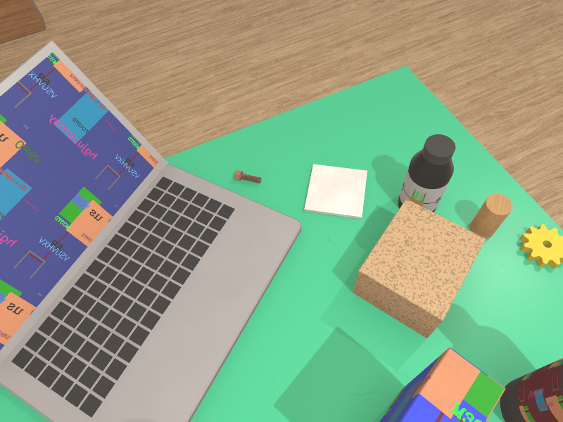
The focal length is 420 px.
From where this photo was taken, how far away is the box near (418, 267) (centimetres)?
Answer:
41.5 centimetres.
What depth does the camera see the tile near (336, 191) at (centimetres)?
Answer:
53.7 centimetres.
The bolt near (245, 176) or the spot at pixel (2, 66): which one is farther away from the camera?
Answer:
The spot at pixel (2, 66).
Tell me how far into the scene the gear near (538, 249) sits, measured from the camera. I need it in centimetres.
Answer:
47.3 centimetres.
